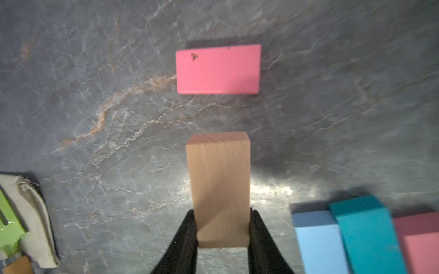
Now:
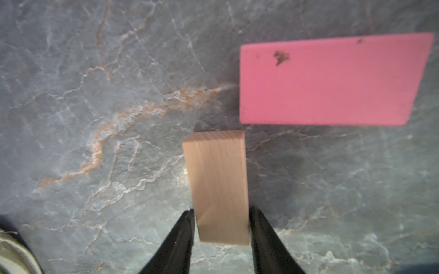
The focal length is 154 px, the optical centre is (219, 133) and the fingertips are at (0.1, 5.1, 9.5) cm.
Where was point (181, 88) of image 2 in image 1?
[153, 77]
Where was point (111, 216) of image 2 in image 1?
[105, 169]
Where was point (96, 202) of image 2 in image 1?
[97, 158]
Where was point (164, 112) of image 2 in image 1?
[143, 92]
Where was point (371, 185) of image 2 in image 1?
[265, 140]
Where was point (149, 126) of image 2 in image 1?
[134, 101]
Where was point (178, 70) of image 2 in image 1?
[151, 66]
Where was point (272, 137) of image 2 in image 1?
[204, 107]
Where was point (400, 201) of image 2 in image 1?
[284, 151]
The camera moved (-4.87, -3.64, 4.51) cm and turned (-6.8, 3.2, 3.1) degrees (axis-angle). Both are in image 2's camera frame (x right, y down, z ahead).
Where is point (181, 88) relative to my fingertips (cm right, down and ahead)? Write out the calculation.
In image 1: (153, 77)
Lens distortion: small
Corrected for the turn = (153, 77) rotated by (6.8, -3.2, -3.1) degrees = (135, 58)
Disparity in x = 135 − 181 = -46 px
Pixels from centre = 135 − 219 = -84 px
Depth = (focal length × move right − pixels from centre × move ahead) / disparity = (154 × (-4.87) − (-84) × 4.51) / (-46) = (-749.98 − (-378.84)) / (-46) = -371.14 / (-46) = 8.1 cm
Right of the camera ≈ -2.0 cm
Down from the camera ≈ -2.2 cm
From the fingertips = (right, down, depth) − fingertips = (-2.0, -2.2, 8.1) − (0.1, 5.1, 9.5) = (-2.1, -7.3, -1.4) cm
Between the fingers? no
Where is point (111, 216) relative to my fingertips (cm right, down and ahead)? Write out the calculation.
In image 1: (105, 169)
Lens distortion: small
Corrected for the turn = (105, 169) rotated by (6.8, -3.2, -3.1) degrees = (96, 158)
Disparity in y = 158 − 216 = -58 px
Pixels from centre = 158 − 133 = 25 px
Depth = (focal length × move down − pixels from centre × move ahead) / disparity = (154 × (-3.64) − 25 × 4.51) / (-58) = (-560.56 − 112.75) / (-58) = -673.31 / (-58) = 11.6 cm
Right of the camera ≈ -8.2 cm
Down from the camera ≈ 5.8 cm
From the fingertips = (right, down, depth) − fingertips = (-8.2, 5.8, 11.6) − (0.1, 5.1, 9.5) = (-8.3, 0.7, 2.1) cm
Between the fingers? no
